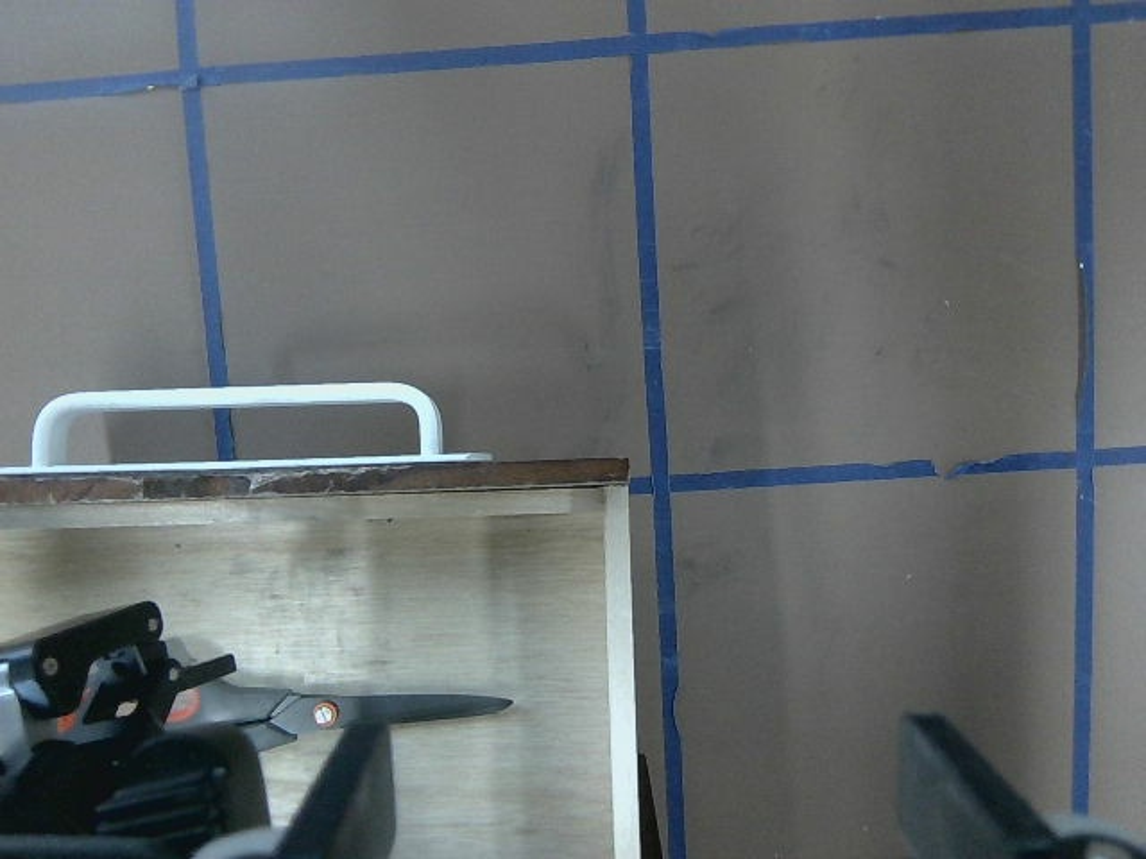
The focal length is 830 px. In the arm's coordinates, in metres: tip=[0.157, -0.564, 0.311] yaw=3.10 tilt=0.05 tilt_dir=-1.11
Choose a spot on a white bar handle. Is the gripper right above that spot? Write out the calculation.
White bar handle: at (54, 421)
Going straight down, the gripper lands at: (619, 556)
Error right in the picture ≈ -0.233 m
Error up in the picture ≈ 0.055 m
Picture right, in the arm's axes = (cos(yaw), sin(yaw)) = (cos(3.10), sin(3.10)) = (-0.999, 0.042)
Picture up, in the arm's axes = (-sin(yaw), cos(yaw)) = (-0.042, -0.999)
Move = error right × picture right + error up × picture up = -0.233 × (-0.999, 0.042) + 0.055 × (-0.042, -0.999) = (0.230, -0.065) m
Target = tip + move = (0.157, -0.564) + (0.230, -0.065) = (0.387, -0.629) m
Length of the move = √(0.230² + (-0.065)²) = 0.239 m
Lined up (within 0.02 m)? 0.239 ≥ 0.02, so no
